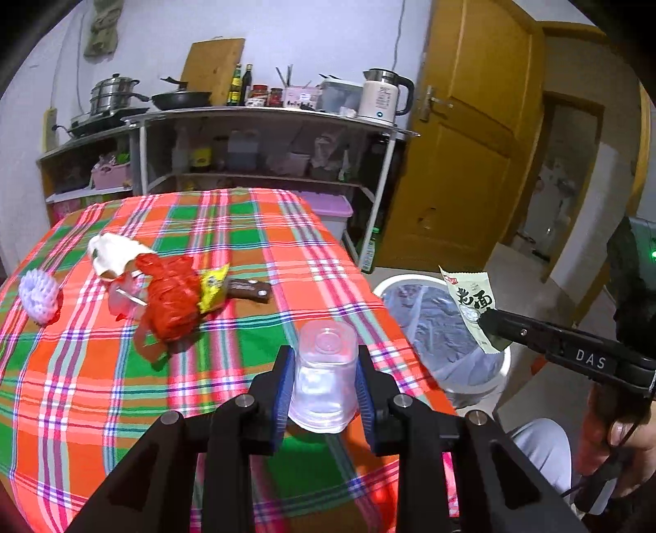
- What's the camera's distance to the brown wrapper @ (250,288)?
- 24.8 cm
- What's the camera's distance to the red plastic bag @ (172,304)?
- 15.8 cm
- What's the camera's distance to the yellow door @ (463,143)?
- 94.4 cm
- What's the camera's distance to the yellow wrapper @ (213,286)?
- 21.1 cm
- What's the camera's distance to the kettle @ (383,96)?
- 71.3 cm
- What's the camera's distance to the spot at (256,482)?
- 11.6 cm
